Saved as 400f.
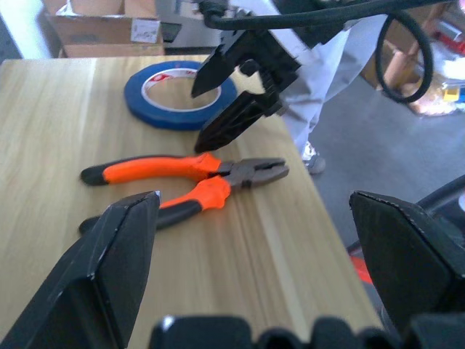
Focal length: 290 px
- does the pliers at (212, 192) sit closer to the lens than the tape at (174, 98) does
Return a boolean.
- true
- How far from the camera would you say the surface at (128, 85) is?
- The surface at (128, 85) sits 11.5 inches from the camera.
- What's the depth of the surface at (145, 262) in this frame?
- Looking through the camera, the surface at (145, 262) is about 3.4 inches away.
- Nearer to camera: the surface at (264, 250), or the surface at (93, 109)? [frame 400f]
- Looking at the surface at (264, 250) and the surface at (93, 109), what sits nearer the lens is the surface at (264, 250).
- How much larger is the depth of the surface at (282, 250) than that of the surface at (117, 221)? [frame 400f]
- The depth gap between the surface at (117, 221) and the farther surface at (282, 250) is 5.0 inches.
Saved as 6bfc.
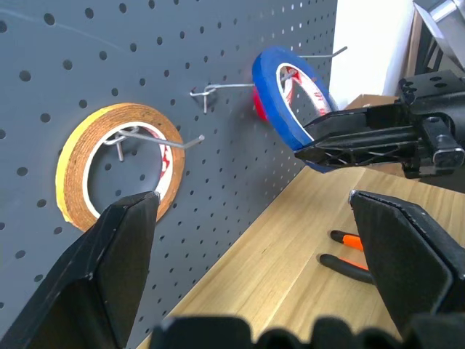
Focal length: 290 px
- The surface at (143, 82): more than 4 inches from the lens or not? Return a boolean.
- true
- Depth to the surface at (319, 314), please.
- The z-distance from the camera to the surface at (319, 314) is 11.9 inches.
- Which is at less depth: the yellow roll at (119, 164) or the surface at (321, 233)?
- From the camera's viewpoint, the closer of the yellow roll at (119, 164) and the surface at (321, 233) is the yellow roll at (119, 164).
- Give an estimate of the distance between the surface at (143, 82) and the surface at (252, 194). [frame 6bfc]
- The segment joining the surface at (143, 82) and the surface at (252, 194) has a length of 10.2 inches.
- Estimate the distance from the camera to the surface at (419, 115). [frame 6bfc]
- Along the camera's viewing axis, the surface at (419, 115) is 6.7 inches out.
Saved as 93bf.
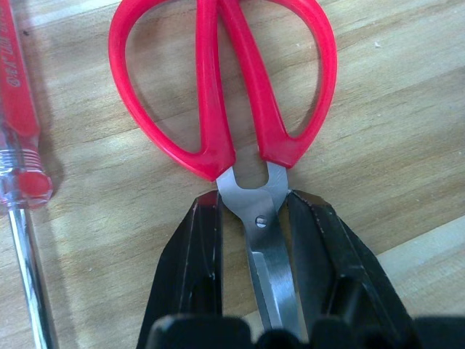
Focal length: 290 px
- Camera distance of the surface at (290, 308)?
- The depth of the surface at (290, 308) is 3.7 inches.
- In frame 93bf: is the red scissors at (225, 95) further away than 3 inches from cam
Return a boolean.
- true
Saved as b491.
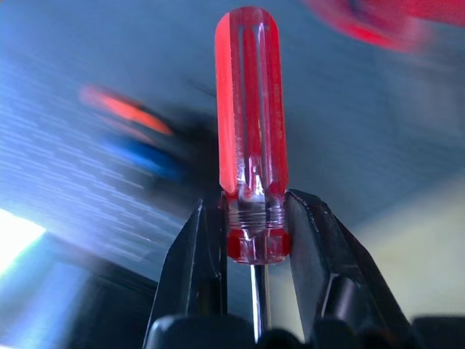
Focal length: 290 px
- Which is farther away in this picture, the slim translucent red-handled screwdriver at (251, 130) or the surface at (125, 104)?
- Out of the slim translucent red-handled screwdriver at (251, 130) and the surface at (125, 104), the one further from the camera is the surface at (125, 104).
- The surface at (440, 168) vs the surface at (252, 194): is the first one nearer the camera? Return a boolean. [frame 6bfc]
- true
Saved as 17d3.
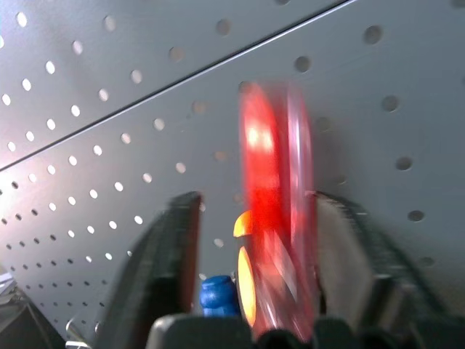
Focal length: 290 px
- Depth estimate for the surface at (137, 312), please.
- The distance from the camera to the surface at (137, 312) is 2.4 inches.
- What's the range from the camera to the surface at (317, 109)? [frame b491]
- The surface at (317, 109) is at a depth of 10.8 inches.
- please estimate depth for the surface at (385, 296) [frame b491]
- The camera is separated from the surface at (385, 296) by 2.4 inches.
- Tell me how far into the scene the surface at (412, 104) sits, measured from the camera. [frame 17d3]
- From where the picture was taken, the surface at (412, 104) is about 4.3 inches away.
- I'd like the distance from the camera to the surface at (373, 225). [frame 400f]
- From where the picture was taken, the surface at (373, 225) is about 3.5 inches away.
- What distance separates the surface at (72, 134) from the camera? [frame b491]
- Looking through the camera, the surface at (72, 134) is about 12.3 inches away.
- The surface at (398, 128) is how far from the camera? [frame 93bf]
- The camera sees the surface at (398, 128) at a depth of 4.5 inches.
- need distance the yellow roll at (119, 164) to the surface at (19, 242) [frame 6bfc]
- Straight-line distance, the yellow roll at (119, 164) to the surface at (19, 242): 3.3 inches.
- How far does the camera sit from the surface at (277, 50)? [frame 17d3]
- The distance between the camera and the surface at (277, 50) comes out to 4.7 inches.
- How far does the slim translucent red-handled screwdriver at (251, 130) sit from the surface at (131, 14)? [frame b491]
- The real-world distance between the surface at (131, 14) and the slim translucent red-handled screwdriver at (251, 130) is approximately 7.6 inches.
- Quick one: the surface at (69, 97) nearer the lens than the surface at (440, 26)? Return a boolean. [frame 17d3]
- false
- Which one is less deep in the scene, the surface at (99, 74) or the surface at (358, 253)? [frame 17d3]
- Weighing the surface at (99, 74) against the surface at (358, 253) for camera distance, the nearer is the surface at (358, 253).
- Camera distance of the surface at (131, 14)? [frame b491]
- The surface at (131, 14) sits 9.0 inches from the camera.
